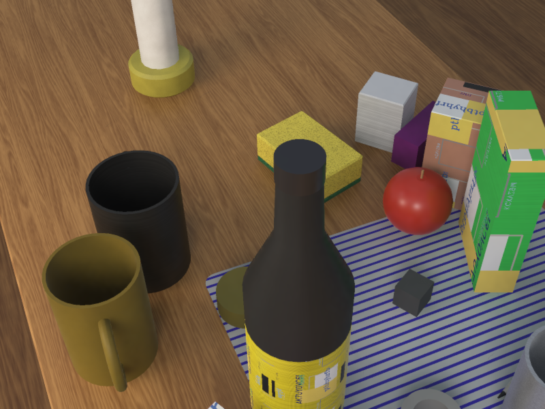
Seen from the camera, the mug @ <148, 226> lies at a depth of 67 cm.
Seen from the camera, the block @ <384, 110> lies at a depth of 83 cm.
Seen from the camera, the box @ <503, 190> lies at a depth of 63 cm.
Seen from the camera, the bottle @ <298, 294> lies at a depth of 46 cm.
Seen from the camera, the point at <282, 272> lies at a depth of 46 cm.
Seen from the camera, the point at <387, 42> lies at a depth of 104 cm.
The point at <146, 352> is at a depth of 66 cm.
